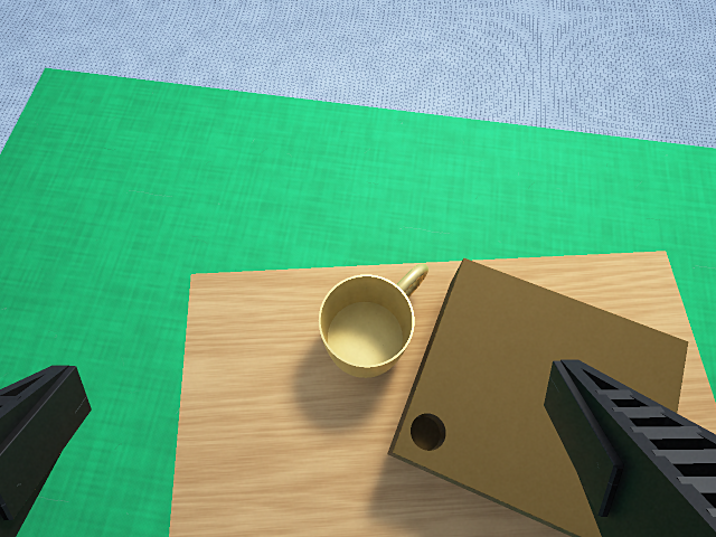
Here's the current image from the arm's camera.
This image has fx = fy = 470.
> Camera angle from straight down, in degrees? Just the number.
22
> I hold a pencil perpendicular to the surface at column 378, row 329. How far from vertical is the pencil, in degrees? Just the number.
0
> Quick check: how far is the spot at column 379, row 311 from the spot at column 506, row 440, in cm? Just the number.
15
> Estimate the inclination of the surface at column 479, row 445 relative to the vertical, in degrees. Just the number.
90
